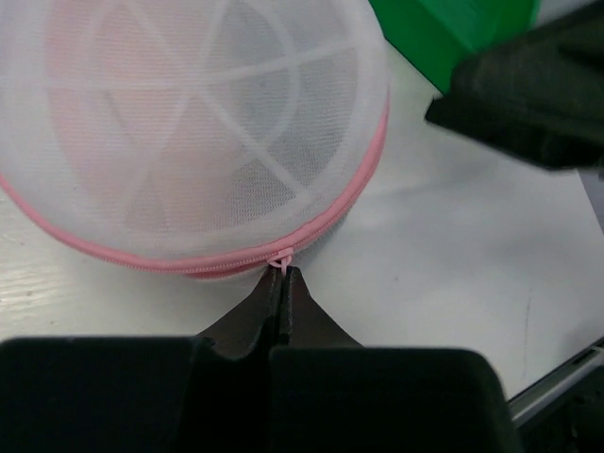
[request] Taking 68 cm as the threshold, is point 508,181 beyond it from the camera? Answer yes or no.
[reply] no
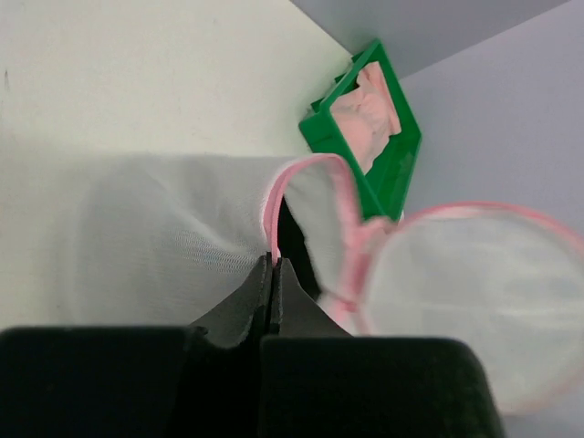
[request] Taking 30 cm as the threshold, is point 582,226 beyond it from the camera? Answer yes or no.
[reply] yes
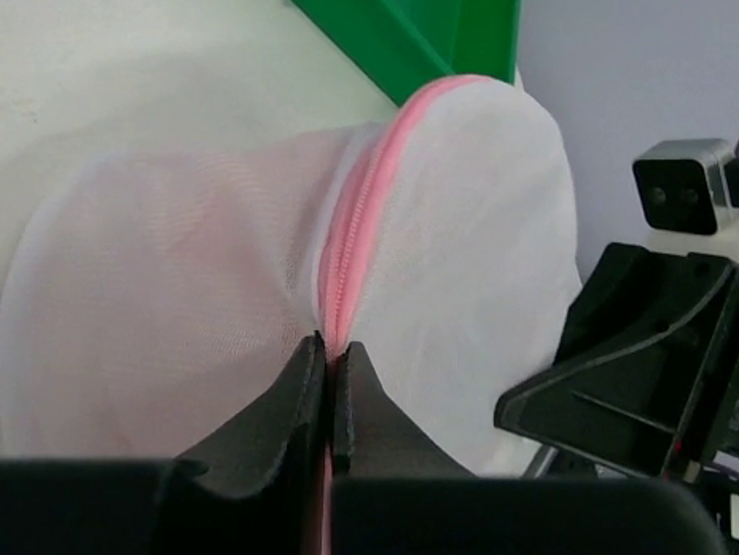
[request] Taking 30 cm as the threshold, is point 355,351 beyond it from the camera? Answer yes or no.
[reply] no
